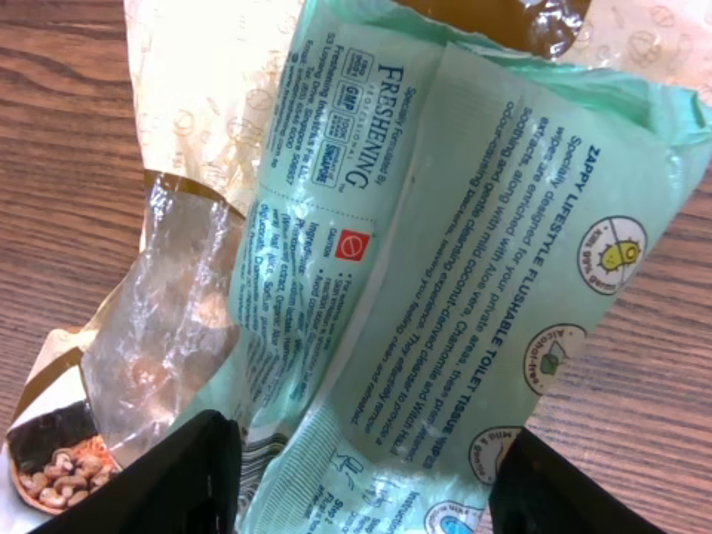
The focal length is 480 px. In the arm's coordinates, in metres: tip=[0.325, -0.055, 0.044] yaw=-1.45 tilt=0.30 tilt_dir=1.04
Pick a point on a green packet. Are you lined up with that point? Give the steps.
Green packet: pixel (482, 171)
Spot straight below the gripper: (352, 438)
Gap right in the picture ≈ 0.022 m
Gap up in the picture ≈ 0.053 m
Picture right, in the arm's axes = (cos(yaw), sin(yaw)) = (cos(-1.45), sin(-1.45)) = (0.121, -0.993)
Picture up, in the arm's axes = (-sin(yaw), cos(yaw)) = (0.993, 0.121)
Move = gap right × picture right + gap up × picture up = 0.022 × (0.121, -0.993) + 0.053 × (0.993, 0.121) = (0.055, -0.015) m
Goal = tip + move = (0.325, -0.055) + (0.055, -0.015) = (0.380, -0.070) m
Distance to move = √(0.055² + (-0.015)²) = 0.057 m
Lined up (within 0.02 m)? 0.057 ≥ 0.02, so no
